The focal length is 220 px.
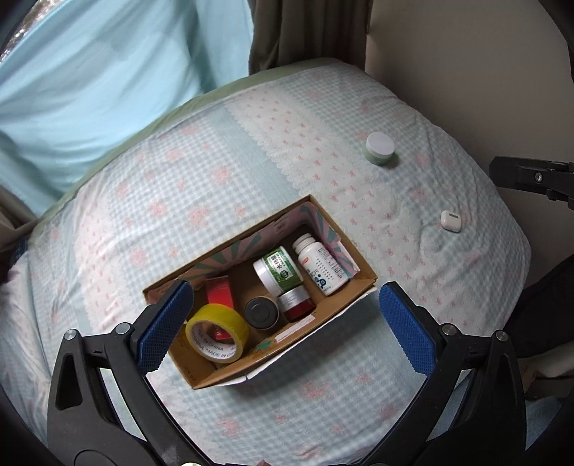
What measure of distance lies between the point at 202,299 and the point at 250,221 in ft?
0.577

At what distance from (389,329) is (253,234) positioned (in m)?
0.296

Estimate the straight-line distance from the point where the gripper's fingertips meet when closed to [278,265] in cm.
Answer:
19.9

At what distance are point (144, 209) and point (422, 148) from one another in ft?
2.354

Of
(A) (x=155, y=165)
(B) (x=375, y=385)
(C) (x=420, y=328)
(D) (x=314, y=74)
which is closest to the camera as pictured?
(C) (x=420, y=328)

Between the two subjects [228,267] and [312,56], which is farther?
[312,56]

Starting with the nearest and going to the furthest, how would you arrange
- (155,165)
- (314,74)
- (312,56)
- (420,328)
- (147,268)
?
(420,328)
(147,268)
(155,165)
(314,74)
(312,56)

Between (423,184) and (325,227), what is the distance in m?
0.299

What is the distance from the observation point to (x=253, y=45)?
591 mm

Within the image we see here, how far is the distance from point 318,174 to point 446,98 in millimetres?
616

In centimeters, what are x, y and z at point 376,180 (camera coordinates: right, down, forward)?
(19.8, -8.8, 45.9)

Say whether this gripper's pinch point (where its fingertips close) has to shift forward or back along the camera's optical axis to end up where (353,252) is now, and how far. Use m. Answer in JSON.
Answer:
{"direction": "forward", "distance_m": 0.178}

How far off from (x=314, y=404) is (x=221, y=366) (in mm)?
177

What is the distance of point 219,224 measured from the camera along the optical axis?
423mm

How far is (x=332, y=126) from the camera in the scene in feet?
1.713

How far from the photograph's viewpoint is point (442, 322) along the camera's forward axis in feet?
1.059

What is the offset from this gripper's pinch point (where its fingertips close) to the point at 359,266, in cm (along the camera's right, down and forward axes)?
(10.6, 3.4, 17.9)

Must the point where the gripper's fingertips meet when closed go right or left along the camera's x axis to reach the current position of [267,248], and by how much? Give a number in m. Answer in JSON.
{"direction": "left", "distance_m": 0.035}

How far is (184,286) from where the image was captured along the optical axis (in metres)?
0.103

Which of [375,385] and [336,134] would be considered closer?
[375,385]

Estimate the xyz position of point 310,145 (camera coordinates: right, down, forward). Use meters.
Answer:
(0.054, -0.175, 0.498)

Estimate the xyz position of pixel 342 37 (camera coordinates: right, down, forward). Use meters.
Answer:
(0.227, -0.758, 0.667)

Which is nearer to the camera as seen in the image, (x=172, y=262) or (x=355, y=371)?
(x=355, y=371)

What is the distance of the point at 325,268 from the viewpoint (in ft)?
1.132

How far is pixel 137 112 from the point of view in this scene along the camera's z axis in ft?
2.192

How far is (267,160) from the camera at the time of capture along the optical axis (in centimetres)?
48.2

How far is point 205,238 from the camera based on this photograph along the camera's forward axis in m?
0.413
